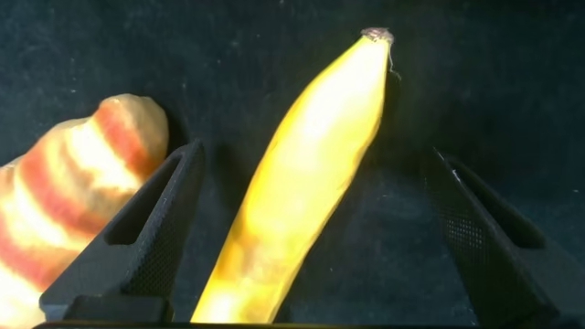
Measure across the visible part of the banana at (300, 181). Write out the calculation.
Actual size ≈ 3.2 cm
Edge pixels: (261, 161), (339, 201)
Size in the image = √((339 − 261)² + (201 − 161)²) = 88 px
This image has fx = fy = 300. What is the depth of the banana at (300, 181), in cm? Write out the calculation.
Depth = focal length × actual size / size in the image = 300 × 3.2 / 88 = 10.9 cm
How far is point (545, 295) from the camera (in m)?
0.07
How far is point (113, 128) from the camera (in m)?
0.11
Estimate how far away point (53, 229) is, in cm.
10.7
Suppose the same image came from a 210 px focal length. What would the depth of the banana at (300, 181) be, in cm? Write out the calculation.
Depth = focal length × actual size / size in the image = 210 × 3.2 / 88 = 7.6 cm
